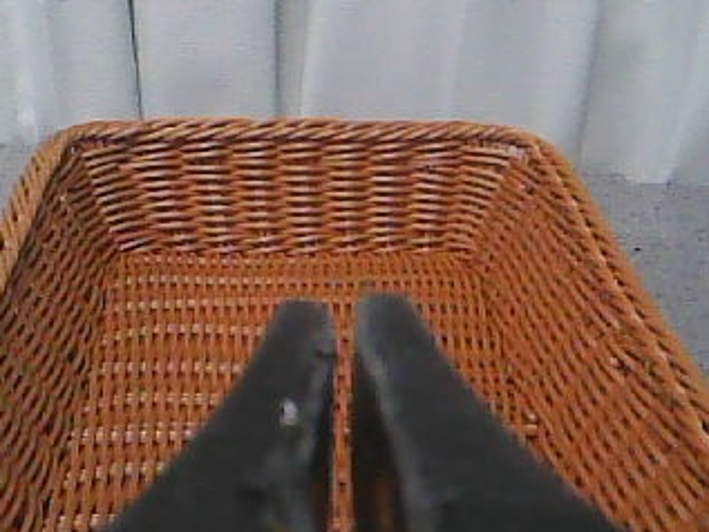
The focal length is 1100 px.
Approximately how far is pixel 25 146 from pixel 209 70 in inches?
4.83

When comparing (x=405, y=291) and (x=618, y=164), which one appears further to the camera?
(x=618, y=164)

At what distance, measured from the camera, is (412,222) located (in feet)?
1.772

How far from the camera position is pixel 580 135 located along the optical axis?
0.669 meters

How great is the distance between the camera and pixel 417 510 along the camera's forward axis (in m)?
0.074

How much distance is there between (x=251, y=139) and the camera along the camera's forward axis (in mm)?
522

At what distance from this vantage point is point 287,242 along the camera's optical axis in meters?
0.532

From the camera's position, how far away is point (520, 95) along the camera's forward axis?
64.7cm

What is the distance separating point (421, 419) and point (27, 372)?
1.080ft

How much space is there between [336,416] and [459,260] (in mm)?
147

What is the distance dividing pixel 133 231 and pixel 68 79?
152 millimetres

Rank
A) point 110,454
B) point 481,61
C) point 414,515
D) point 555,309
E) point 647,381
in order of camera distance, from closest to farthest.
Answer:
point 414,515 → point 647,381 → point 110,454 → point 555,309 → point 481,61

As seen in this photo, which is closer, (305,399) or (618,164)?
(305,399)

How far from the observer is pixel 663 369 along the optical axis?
36.5 cm

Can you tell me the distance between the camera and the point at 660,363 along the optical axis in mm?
367

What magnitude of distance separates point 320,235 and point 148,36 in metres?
0.174

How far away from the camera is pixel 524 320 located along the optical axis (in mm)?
462

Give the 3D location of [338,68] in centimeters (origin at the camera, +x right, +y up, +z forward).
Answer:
(-0.9, 11.5, 63.6)

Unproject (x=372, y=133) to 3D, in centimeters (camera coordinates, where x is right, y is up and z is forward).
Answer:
(0.9, 6.4, 52.8)

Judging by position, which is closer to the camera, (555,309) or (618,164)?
(555,309)

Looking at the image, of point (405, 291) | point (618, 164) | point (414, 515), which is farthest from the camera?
point (618, 164)

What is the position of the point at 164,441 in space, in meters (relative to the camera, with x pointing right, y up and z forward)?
(-0.067, -0.061, 0.403)

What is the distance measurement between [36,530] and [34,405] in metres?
0.046
